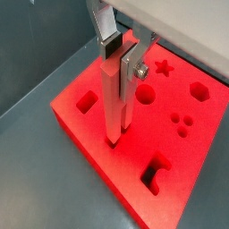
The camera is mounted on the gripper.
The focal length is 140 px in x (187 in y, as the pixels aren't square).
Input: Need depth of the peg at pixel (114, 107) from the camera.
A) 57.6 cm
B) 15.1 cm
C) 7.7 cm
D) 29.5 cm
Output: B
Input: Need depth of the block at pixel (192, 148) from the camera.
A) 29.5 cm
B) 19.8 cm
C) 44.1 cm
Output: B
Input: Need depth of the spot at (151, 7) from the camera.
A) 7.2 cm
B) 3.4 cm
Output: A
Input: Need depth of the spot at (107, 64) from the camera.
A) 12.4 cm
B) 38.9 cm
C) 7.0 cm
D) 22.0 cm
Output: A
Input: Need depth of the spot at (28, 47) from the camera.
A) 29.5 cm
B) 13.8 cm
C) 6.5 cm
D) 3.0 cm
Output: A
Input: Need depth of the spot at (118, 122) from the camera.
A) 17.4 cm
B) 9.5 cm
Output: A
